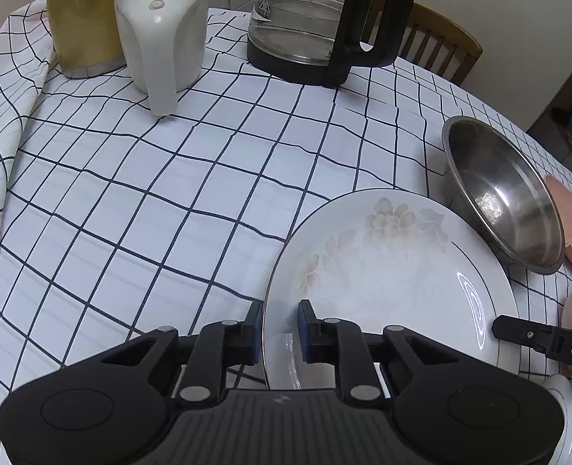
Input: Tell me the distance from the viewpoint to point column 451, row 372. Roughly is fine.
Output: 0.06 metres
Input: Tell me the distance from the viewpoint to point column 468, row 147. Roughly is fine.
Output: 0.27 metres
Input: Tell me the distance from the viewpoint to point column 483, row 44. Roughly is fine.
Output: 0.72 metres
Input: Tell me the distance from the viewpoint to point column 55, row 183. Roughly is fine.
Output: 0.19 metres
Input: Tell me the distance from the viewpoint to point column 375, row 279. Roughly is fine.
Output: 0.19 metres
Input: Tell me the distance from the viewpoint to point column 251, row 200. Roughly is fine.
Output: 0.22 metres
